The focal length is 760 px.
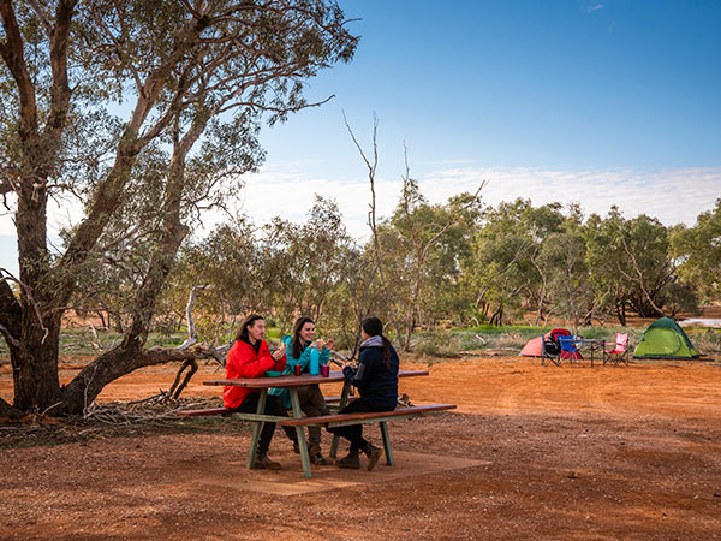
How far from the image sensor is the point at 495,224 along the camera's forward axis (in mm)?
55492

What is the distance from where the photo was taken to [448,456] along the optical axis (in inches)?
291

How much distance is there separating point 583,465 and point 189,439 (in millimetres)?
4277

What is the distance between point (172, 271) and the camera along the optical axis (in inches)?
395

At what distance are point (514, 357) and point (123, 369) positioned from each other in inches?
620

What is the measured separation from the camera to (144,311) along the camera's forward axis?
924cm

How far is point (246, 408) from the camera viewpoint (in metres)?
7.01

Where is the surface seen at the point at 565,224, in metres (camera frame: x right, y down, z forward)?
(14.42, -3.25, 53.21)

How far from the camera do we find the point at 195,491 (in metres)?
5.72

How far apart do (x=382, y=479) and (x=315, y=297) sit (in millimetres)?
8279

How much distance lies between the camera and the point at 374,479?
6249 millimetres

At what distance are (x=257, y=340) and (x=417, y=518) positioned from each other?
269 centimetres

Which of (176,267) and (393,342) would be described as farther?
(393,342)

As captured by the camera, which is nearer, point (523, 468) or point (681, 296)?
point (523, 468)

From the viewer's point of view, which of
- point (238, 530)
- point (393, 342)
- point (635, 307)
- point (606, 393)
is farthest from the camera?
point (635, 307)

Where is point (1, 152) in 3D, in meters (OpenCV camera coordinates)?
(-4.38, -1.44, 9.28)

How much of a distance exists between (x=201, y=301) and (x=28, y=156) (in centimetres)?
402

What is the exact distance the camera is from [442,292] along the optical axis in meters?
36.6

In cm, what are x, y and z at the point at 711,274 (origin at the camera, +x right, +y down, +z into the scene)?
(1826, 22, 3921)

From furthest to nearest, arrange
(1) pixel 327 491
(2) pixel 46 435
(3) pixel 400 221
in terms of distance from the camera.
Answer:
(3) pixel 400 221 → (2) pixel 46 435 → (1) pixel 327 491

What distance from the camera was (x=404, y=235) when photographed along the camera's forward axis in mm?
38641

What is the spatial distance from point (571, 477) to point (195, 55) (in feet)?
23.5

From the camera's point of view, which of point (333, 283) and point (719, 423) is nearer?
point (719, 423)
